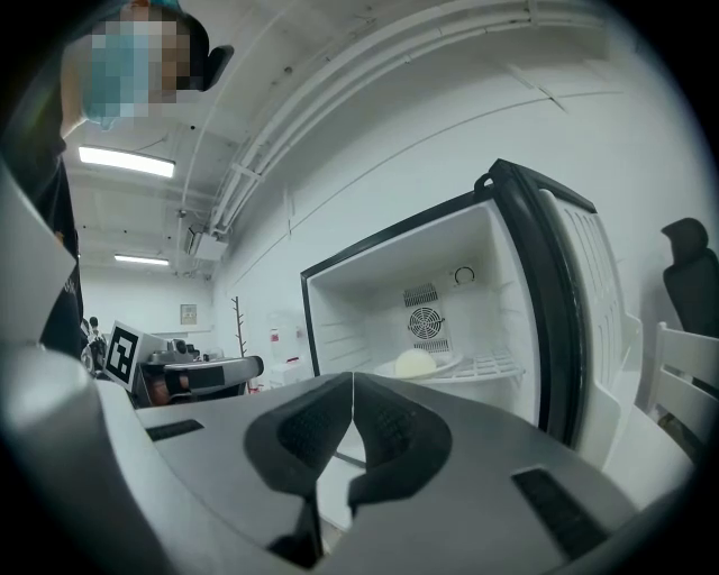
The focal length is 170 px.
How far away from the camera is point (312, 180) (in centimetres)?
149.6

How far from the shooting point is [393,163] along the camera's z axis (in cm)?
101.6

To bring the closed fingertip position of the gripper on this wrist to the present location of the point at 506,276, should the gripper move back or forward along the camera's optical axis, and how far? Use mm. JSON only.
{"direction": "forward", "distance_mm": 93}

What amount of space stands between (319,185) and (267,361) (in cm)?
200.4

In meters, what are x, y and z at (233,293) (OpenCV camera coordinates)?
(-2.212, 0.093, 2.665)

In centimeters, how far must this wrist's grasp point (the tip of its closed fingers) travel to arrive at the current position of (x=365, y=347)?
39.1

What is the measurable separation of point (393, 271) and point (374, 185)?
989 millimetres

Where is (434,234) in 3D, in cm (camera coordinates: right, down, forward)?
(12.3, -8.6, 24.8)

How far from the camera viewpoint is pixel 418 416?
0.203 ft

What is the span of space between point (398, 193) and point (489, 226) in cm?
95.7

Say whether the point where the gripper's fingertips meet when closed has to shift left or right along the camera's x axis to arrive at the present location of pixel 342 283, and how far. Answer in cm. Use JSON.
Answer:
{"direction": "left", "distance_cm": 2.9}

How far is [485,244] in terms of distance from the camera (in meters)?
0.259

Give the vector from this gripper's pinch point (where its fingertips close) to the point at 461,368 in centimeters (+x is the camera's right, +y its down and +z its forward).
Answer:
(19.2, 8.9, 14.9)

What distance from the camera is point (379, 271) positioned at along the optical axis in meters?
0.383

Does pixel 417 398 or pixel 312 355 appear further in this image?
pixel 312 355

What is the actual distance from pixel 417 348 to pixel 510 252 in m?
0.336

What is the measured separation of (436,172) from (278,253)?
1.663 meters

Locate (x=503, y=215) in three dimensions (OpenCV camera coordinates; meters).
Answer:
(0.187, -0.093, 0.165)

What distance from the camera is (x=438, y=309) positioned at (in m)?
0.399

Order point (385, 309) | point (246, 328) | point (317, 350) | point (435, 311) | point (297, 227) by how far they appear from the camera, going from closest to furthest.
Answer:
point (317, 350) < point (435, 311) < point (385, 309) < point (297, 227) < point (246, 328)

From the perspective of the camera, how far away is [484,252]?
0.945 ft

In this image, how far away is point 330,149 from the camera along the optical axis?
54.62 inches

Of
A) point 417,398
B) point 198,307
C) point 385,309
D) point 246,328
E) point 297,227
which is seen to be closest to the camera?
point 417,398

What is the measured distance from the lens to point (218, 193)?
1778mm

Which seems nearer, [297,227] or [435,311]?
[435,311]

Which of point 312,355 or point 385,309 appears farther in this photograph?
point 385,309

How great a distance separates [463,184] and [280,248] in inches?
68.56
